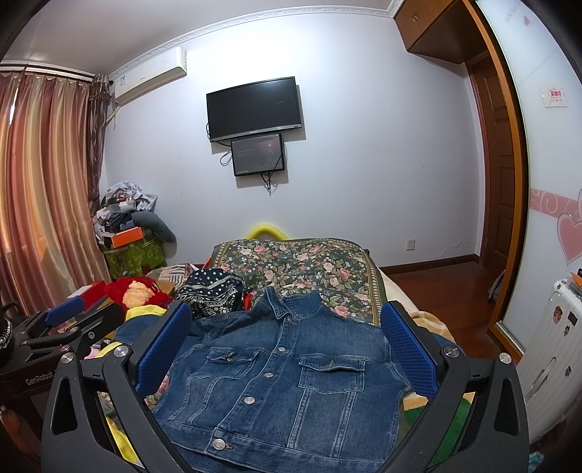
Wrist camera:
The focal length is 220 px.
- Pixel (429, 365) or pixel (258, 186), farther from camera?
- pixel (258, 186)
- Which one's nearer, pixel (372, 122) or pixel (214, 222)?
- pixel (372, 122)
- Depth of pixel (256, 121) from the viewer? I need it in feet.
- 5.0ft
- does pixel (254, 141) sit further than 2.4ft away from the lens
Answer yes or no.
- yes
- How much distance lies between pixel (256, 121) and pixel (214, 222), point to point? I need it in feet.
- 3.0ft
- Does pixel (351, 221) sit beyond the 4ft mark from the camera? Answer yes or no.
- yes
